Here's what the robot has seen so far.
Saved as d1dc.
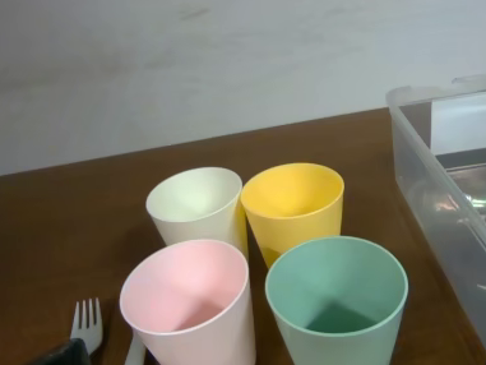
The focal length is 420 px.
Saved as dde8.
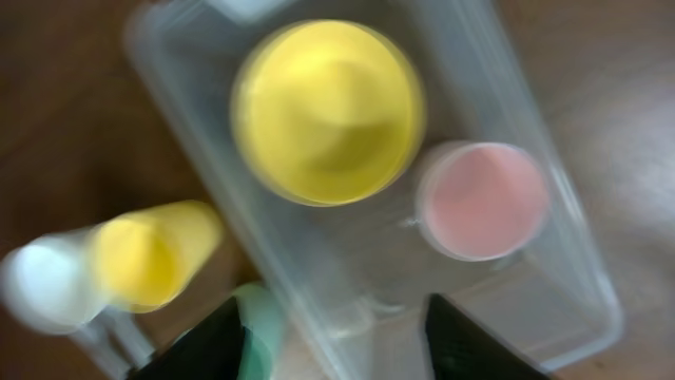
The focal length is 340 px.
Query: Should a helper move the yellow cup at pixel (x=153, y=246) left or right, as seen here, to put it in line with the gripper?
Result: Right
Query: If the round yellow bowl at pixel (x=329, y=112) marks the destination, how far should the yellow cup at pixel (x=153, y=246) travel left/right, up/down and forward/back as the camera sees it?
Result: Right: 135 mm, up: 105 mm and forward: 11 mm
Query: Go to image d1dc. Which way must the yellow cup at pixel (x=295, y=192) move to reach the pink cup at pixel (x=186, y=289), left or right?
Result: Left
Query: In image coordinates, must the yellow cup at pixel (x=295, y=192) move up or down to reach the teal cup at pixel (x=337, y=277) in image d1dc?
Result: Down
